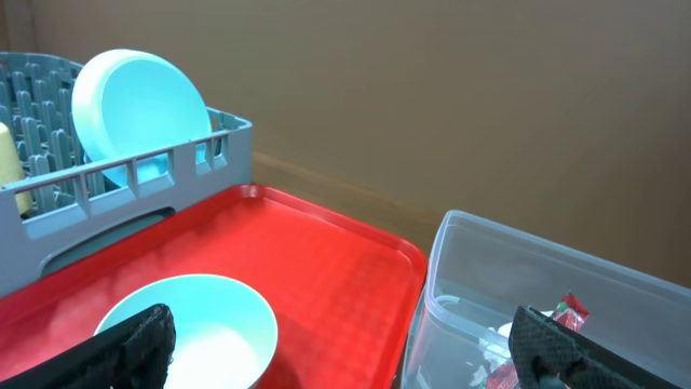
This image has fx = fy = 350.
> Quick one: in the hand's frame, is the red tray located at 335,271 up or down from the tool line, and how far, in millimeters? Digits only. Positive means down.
182
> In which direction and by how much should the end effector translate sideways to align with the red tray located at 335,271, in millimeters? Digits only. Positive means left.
10
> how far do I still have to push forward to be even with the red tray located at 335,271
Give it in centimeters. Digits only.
26.2
